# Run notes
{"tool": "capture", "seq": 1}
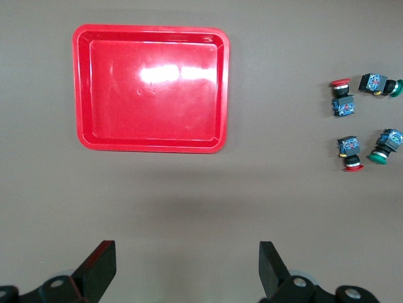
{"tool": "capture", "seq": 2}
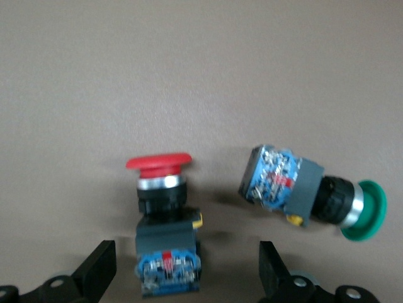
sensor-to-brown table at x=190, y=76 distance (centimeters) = 16.9
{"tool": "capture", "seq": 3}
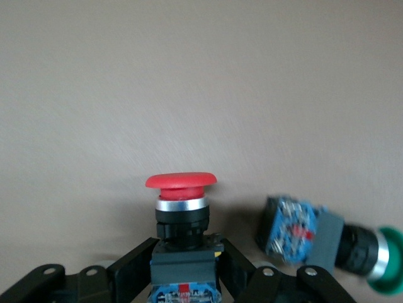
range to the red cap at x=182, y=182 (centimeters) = 12.6
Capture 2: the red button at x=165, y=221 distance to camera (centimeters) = 14.0
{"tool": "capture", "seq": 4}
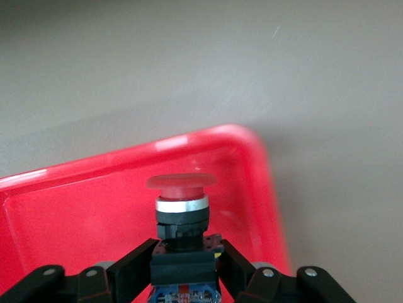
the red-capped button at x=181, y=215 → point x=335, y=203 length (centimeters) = 20.6
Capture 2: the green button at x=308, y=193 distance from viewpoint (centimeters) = 14.4
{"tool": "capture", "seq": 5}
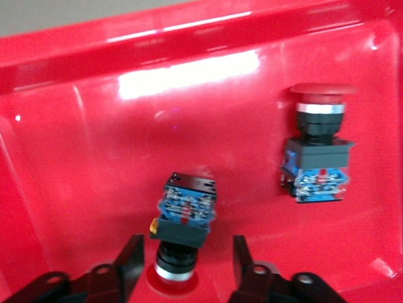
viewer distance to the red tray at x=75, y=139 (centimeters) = 16.9
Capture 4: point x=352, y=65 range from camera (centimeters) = 24.5
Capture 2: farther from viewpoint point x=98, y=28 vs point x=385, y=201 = point x=98, y=28
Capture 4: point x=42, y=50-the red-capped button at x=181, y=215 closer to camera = red-capped button at x=181, y=215
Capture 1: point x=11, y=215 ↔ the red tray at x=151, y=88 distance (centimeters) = 47.3
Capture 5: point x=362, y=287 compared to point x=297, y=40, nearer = point x=297, y=40
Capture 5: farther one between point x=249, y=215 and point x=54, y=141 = point x=249, y=215
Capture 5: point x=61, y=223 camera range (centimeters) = 18.0
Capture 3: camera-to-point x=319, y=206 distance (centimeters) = 16.8
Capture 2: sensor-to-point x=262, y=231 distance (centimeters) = 16.7
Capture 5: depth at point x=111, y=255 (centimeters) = 19.0
